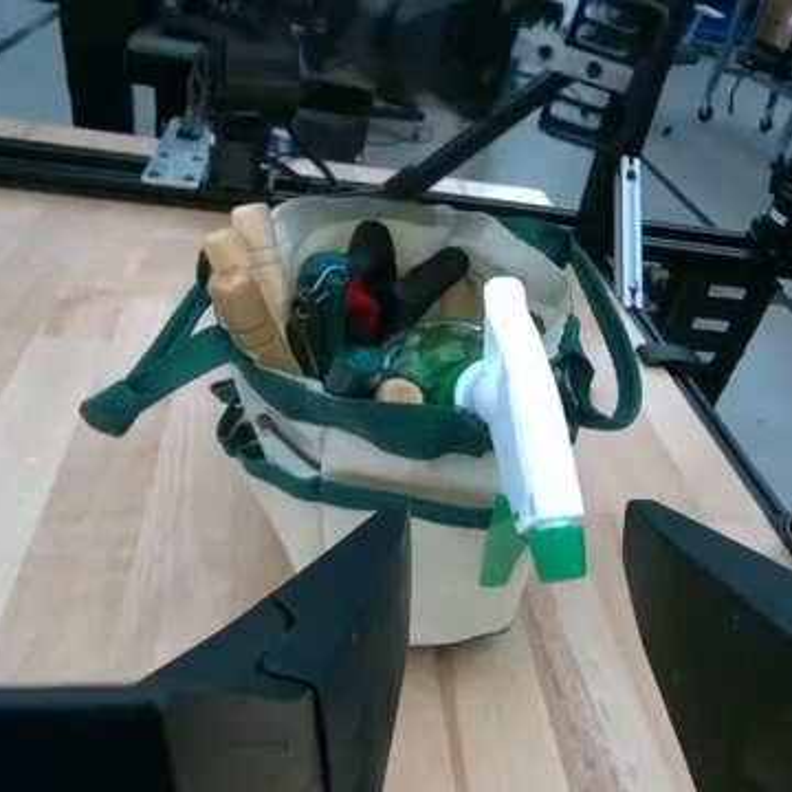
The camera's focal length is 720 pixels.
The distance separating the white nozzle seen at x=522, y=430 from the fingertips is 0.09 meters.
